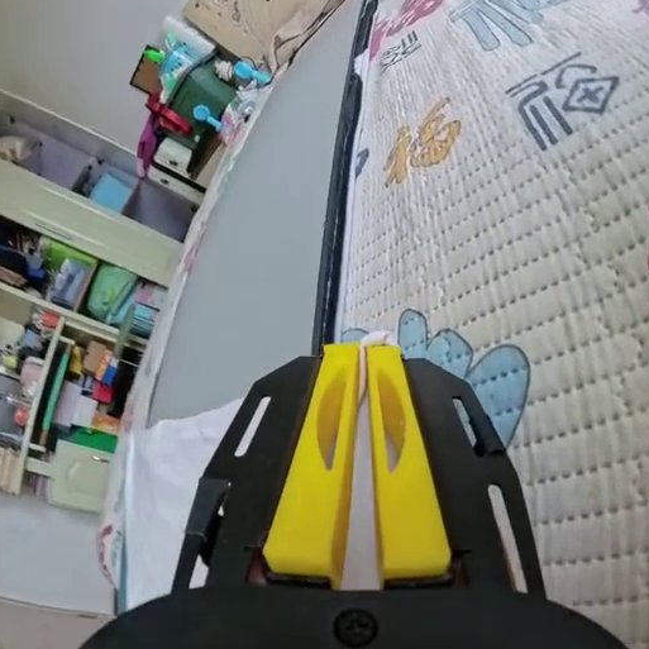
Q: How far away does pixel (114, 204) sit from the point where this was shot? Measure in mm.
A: Pixel (114, 204) sits about 2786 mm away.
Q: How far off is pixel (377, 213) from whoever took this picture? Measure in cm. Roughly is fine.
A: Estimated at 27 cm.
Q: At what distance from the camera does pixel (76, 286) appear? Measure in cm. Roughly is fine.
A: It's roughly 242 cm from the lens.
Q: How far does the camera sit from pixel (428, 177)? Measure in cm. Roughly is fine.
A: Roughly 24 cm from the viewpoint.
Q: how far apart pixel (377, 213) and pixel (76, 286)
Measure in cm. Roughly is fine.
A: Around 293 cm, point to point.
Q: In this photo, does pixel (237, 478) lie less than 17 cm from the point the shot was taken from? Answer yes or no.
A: yes
